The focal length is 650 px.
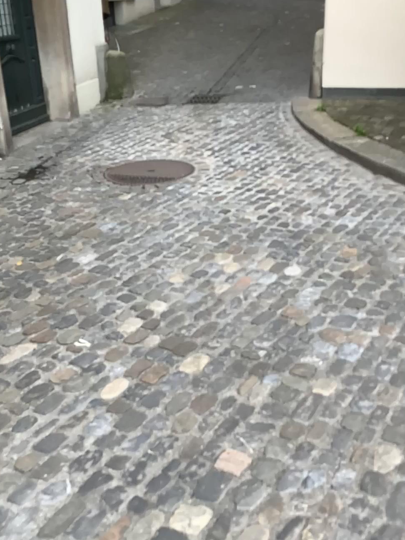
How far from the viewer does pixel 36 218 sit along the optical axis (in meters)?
4.33

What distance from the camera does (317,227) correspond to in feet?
12.8

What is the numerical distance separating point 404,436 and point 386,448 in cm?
9

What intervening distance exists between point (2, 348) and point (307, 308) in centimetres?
136

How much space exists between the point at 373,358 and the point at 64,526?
4.43 feet

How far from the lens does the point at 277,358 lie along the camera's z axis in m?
2.62

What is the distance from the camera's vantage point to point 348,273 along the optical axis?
10.8ft

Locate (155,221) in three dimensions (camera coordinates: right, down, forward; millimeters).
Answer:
(-298, -308, 4122)

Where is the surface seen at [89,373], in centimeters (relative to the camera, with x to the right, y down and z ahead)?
(-44, 41, 257)

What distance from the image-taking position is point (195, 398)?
2389 mm

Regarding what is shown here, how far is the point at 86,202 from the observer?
15.0 ft

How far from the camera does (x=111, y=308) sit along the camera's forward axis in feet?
10.1

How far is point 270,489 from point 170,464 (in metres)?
0.33

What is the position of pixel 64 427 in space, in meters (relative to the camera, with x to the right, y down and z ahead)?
(-0.48, 0.55, 2.28)

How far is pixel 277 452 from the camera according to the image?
6.89 feet

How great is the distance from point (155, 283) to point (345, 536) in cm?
178

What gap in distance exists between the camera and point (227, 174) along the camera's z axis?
4.89 meters
